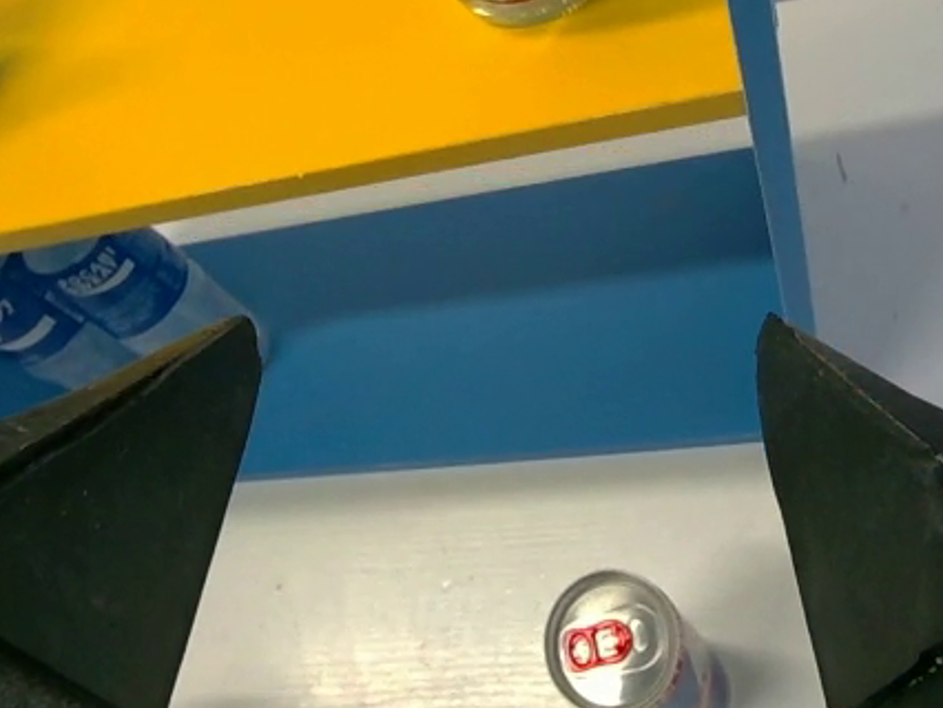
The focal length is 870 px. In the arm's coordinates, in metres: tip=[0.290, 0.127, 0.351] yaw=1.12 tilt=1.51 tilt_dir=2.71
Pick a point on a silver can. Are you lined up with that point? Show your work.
Silver can: at (627, 660)
Where the gripper would land, going straight down: (766, 676)
Error right in the picture ≈ -0.035 m
Error up in the picture ≈ -0.013 m
Picture right, in the arm's axes = (cos(yaw), sin(yaw)) = (cos(1.12), sin(1.12)) = (0.436, 0.900)
Picture up, in the arm's axes = (-sin(yaw), cos(yaw)) = (-0.900, 0.436)
Move = error right × picture right + error up × picture up = -0.035 × (0.436, 0.900) + (-0.013) × (-0.900, 0.436) = (-0.004, -0.037) m
Target = tip + move = (0.290, 0.127) + (-0.004, -0.037) = (0.286, 0.090) m
Length of the move = √((-0.004)² + (-0.037)²) = 0.037 m
Lined up (within 0.02 m)? 0.037 ≥ 0.02, so no
